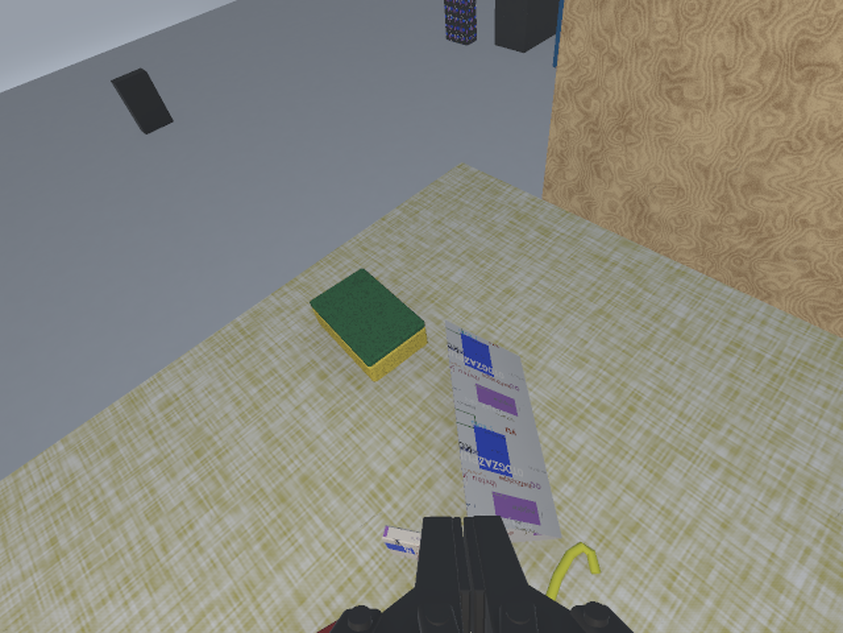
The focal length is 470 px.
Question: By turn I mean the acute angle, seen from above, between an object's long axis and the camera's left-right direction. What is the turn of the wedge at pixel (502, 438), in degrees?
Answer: 87

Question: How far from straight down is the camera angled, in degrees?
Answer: 39

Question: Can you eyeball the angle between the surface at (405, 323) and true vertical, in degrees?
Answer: 90

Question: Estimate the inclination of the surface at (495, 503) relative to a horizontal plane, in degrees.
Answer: 46

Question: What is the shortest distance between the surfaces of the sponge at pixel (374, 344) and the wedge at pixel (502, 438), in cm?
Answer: 2.6

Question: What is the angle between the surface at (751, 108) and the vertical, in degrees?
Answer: 0

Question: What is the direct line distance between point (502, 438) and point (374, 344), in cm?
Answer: 11.8

